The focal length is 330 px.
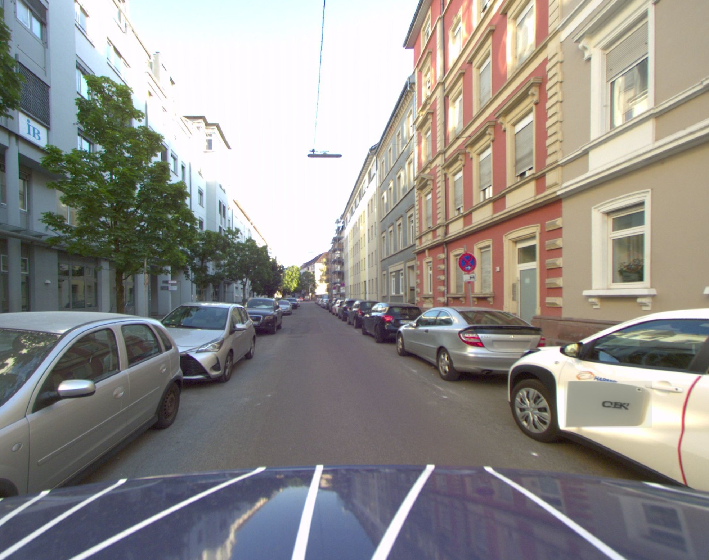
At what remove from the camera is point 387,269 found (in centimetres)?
2864

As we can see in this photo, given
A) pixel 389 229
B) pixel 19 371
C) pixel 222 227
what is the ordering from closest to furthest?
pixel 19 371 → pixel 389 229 → pixel 222 227

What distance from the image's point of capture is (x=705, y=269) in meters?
6.32

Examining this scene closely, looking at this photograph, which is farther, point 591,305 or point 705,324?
point 591,305

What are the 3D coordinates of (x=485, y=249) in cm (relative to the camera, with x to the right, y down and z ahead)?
(493, -114, 1331)

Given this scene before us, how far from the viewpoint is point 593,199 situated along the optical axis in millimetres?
8603

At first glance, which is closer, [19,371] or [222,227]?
[19,371]

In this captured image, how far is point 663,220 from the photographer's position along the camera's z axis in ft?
23.1

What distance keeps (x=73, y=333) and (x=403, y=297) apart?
22.0 metres

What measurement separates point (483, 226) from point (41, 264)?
16.5 m

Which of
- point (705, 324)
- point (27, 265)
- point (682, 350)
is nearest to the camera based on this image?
point (682, 350)

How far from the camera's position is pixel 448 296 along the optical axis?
54.2ft

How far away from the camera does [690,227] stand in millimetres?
6591

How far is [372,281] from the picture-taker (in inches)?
1358

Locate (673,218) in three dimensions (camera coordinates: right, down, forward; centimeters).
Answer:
(586, -110, 687)

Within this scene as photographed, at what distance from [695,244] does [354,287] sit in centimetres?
4193

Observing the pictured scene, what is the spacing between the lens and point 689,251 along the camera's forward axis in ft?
21.6

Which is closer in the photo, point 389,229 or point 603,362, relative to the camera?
point 603,362

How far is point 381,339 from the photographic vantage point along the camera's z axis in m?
11.1

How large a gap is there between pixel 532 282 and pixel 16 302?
16288 mm

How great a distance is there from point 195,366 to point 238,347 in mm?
1565

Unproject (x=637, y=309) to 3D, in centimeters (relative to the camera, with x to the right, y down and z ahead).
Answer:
(575, 63, 739)

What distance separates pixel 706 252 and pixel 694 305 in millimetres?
934
